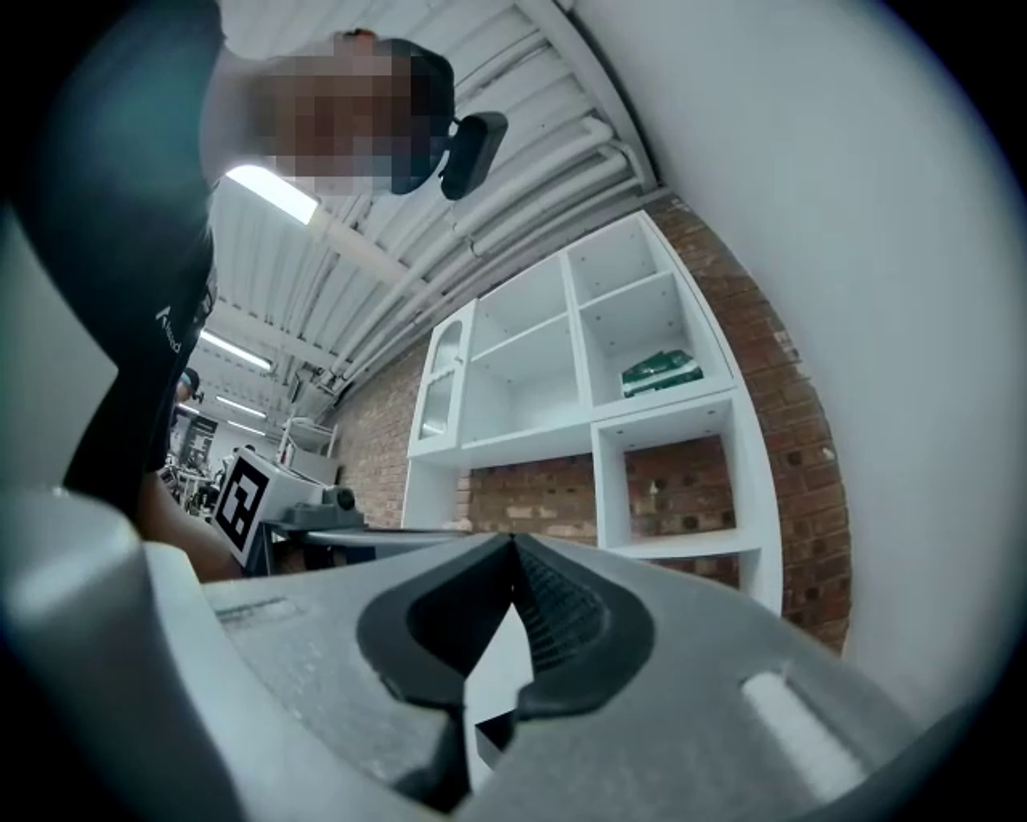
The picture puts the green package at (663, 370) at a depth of 45.2 cm.
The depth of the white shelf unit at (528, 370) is 92.0 cm.
